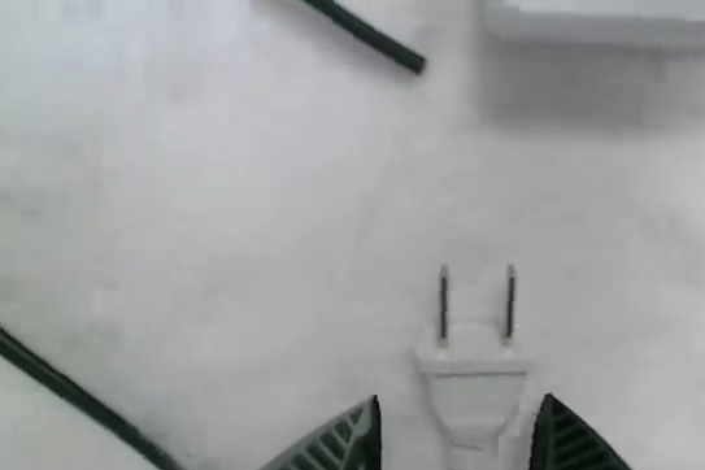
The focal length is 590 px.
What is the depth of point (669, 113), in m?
0.116
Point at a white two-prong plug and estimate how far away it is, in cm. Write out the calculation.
Location: (471, 364)
Endpoints: (427, 389), (527, 373)
Apparent size = sqrt((527 - 427)^2 + (389 - 373)^2) = 101 px
True size: about 2.3 cm
Depth = focal length * true size / apparent size = 590 * 2.3 / 101 = 13.4 cm
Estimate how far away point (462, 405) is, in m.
0.133
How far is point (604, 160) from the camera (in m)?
0.119
